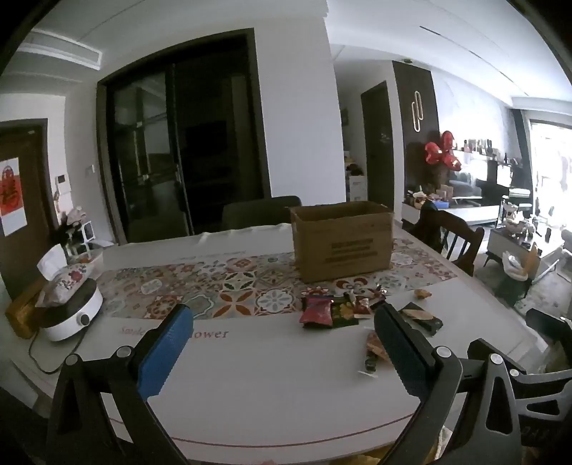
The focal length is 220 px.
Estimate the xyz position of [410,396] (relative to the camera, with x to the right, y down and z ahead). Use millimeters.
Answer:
(174, 210, 208)

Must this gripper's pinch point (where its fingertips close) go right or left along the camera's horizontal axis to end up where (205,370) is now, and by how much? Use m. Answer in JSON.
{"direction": "left", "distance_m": 0.127}

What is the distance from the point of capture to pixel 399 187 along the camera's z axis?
2.604m

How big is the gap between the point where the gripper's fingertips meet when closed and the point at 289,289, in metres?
0.378

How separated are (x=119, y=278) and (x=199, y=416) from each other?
24.61 inches

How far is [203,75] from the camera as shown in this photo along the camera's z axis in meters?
1.370

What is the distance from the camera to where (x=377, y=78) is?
231.0 centimetres

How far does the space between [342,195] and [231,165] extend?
3.129 ft

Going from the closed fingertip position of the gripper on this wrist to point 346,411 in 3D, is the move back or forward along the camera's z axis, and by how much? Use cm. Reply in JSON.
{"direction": "forward", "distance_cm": 8.3}

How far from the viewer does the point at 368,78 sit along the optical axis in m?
2.515

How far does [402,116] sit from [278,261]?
2670mm

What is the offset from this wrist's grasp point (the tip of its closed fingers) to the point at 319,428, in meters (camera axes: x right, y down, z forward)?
(0.045, 0.194, 0.066)

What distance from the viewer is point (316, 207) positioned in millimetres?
592

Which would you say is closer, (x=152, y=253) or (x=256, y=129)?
(x=152, y=253)

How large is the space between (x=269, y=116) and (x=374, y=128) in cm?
235.6

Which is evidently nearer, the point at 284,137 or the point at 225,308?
the point at 225,308

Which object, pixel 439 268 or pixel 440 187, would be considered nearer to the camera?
pixel 439 268

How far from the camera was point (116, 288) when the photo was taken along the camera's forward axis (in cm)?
54.8

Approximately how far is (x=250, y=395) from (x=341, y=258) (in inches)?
13.74

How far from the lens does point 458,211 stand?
2.202 m

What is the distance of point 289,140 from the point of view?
4.994 feet

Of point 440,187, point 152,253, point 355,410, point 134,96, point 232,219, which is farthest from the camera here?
point 440,187

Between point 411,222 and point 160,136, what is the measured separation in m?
2.856

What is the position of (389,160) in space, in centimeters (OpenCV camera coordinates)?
(152.9, -119.4, 273.8)

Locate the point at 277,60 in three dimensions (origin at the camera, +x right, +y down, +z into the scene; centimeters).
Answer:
(-4.5, -140.2, 125.6)

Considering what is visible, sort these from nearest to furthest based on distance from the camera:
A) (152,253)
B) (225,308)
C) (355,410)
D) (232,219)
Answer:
(355,410) < (225,308) < (152,253) < (232,219)

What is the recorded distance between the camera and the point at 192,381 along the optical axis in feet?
0.899
